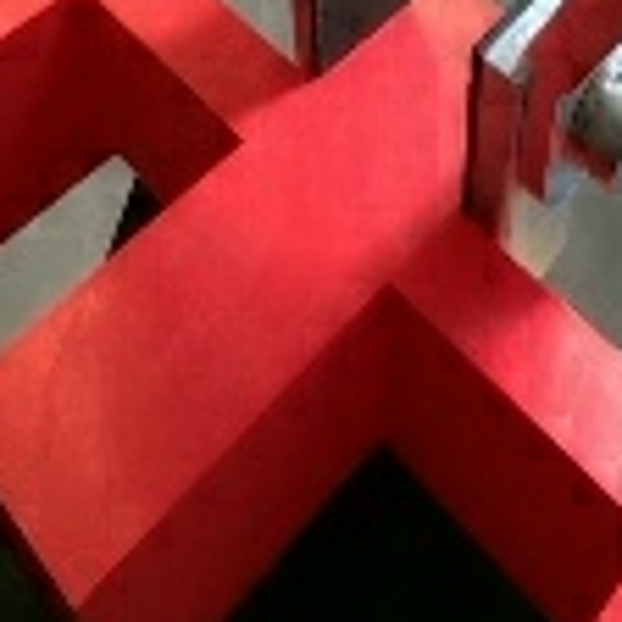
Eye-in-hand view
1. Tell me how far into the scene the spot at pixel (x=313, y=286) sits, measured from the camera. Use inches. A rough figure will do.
Its depth is about 5 inches.
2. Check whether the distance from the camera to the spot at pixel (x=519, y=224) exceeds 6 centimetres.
Yes
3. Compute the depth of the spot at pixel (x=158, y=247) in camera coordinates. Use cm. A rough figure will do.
The depth is 12 centimetres.
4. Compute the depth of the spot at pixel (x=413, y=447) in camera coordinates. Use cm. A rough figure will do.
It's roughly 13 centimetres from the lens.
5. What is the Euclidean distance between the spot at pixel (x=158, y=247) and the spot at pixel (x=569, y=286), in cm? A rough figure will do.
Close to 48 centimetres.
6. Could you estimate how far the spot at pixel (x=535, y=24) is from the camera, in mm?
It's roughly 113 millimetres from the lens.
